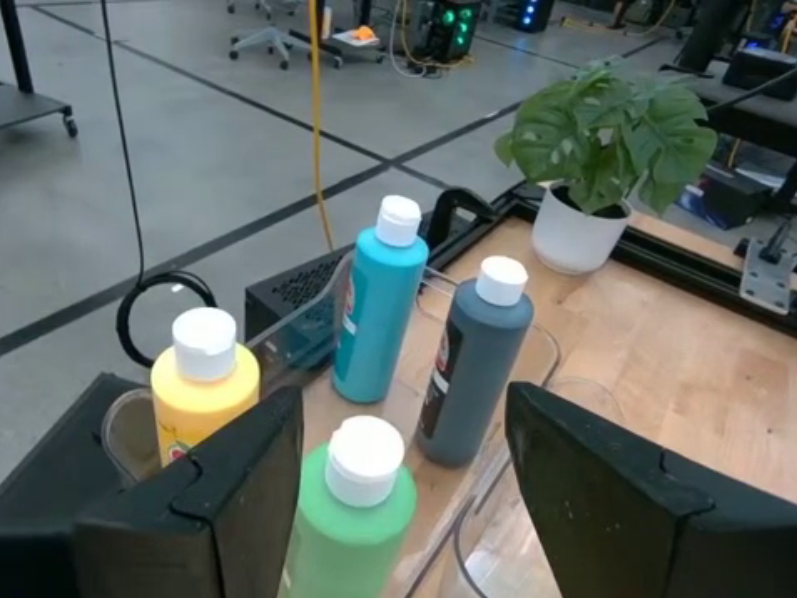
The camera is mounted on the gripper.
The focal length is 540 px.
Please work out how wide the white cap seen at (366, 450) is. 2.6 centimeters
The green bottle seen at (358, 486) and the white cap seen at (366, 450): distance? 1.4 centimeters
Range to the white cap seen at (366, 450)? 19.8 centimeters
